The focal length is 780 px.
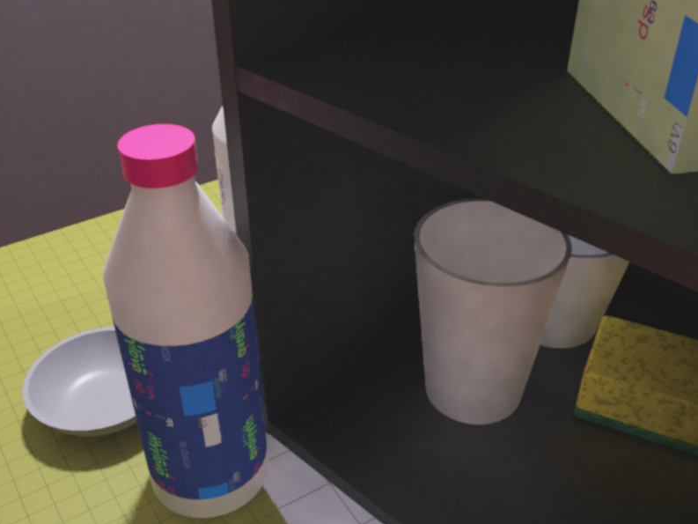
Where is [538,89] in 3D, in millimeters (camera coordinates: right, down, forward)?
(72, -66, 297)

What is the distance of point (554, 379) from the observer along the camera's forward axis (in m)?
0.468

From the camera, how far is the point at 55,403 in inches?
18.12

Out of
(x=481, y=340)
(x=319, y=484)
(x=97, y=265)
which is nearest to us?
(x=481, y=340)

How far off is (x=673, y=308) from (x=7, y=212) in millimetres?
751

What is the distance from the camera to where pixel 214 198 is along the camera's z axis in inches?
26.10

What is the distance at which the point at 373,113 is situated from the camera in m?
0.281

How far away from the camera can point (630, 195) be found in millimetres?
234

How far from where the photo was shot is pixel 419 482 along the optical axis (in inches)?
16.02

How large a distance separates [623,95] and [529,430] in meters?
0.226

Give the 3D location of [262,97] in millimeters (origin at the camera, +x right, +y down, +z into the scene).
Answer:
(-35, -66, 313)

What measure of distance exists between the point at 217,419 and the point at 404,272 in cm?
16.8

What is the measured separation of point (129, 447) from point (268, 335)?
0.112 metres

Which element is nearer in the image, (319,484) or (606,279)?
(319,484)

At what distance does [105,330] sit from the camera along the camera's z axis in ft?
1.601

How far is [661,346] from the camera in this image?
440 mm

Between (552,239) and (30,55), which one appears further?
(30,55)

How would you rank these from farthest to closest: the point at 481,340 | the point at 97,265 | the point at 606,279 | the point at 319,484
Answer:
the point at 97,265 > the point at 606,279 > the point at 319,484 > the point at 481,340

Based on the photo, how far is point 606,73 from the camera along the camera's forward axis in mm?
278

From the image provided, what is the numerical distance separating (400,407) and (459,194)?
14.1 cm

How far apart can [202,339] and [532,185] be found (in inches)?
6.41

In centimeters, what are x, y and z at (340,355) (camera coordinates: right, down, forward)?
(-0.5, 5.6, 46.9)

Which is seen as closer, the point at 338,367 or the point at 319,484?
the point at 319,484
